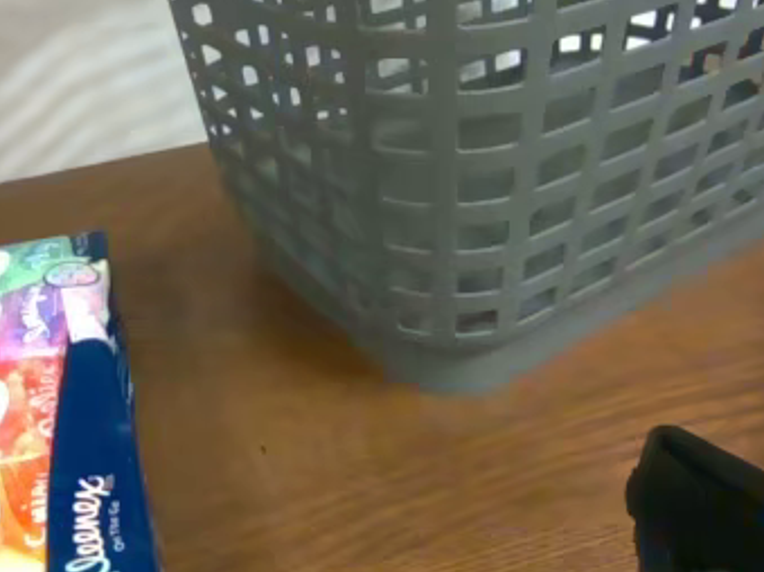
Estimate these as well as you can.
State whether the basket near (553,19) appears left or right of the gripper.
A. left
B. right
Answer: B
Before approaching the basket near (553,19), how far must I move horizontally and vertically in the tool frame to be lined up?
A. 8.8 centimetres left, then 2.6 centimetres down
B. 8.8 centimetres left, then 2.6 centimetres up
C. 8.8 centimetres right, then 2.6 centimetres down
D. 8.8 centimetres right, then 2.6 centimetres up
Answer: D
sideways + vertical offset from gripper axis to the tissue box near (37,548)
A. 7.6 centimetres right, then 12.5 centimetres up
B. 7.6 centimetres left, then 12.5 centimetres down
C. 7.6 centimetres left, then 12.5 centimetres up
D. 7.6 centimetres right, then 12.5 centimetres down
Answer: B
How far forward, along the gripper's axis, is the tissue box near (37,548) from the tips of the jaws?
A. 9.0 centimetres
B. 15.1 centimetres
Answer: A
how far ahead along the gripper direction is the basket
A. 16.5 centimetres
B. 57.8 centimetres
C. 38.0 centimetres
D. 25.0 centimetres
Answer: A
